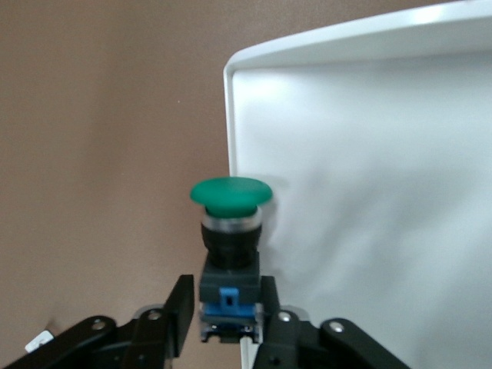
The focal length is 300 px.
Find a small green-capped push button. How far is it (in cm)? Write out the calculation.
Pixel: (226, 196)
Edge pixels: (191, 197), (271, 197)
Span in the image = 271 − 191 = 80 px
True span ≈ 3.7 cm
Depth = focal length × true span ÷ span in the image = 300 × 3.7 ÷ 80 = 13.9 cm
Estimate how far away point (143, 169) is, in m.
0.273
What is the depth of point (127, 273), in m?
0.308
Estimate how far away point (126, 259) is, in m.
0.304
